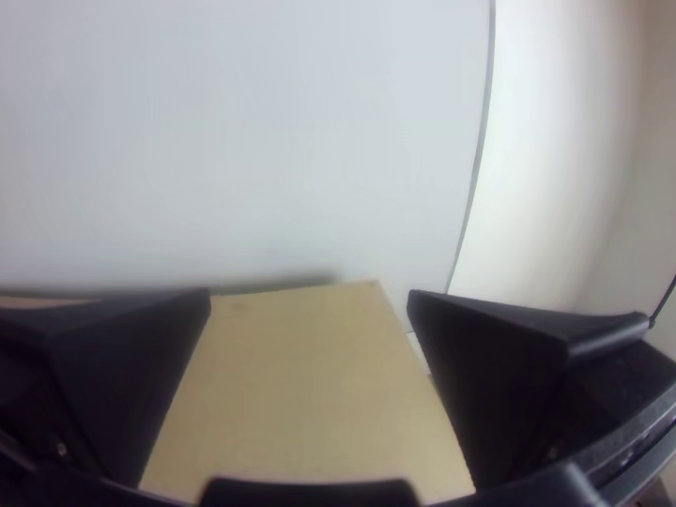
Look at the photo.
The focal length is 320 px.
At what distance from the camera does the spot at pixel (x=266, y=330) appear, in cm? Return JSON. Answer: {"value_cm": 60.0}
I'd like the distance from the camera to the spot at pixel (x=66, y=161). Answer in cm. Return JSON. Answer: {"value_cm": 51.0}
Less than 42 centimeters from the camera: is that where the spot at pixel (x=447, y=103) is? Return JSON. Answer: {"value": false}
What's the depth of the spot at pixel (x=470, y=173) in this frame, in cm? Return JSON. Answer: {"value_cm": 76.7}
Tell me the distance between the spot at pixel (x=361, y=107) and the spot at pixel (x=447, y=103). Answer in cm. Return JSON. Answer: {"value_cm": 20.6}
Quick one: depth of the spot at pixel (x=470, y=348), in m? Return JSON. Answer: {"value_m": 0.075}
